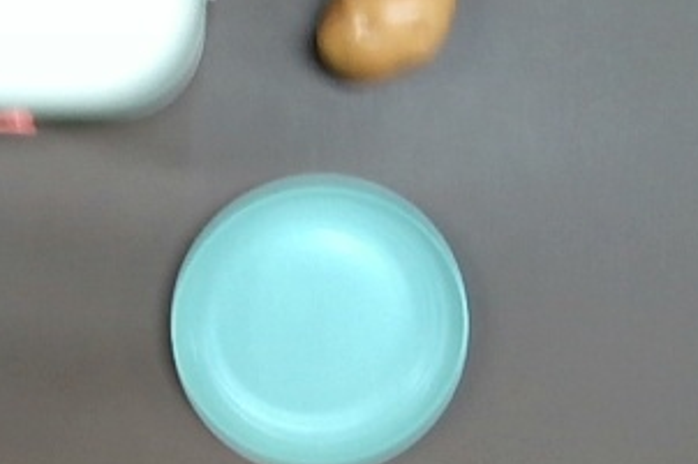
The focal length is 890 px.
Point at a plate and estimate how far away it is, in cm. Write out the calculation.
Location: (317, 301)
Endpoints: (172, 325), (468, 325)
Apparent size = 468 - 172 = 296 px
True size ~ 20.0 cm
Depth = focal length * true size / apparent size = 890 * 20.0 / 296 = 60.1 cm
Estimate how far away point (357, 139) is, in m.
0.603
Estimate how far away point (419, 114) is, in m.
0.599
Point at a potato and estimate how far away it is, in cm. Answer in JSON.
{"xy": [384, 24], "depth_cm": 53.6}
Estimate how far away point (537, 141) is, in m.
0.599
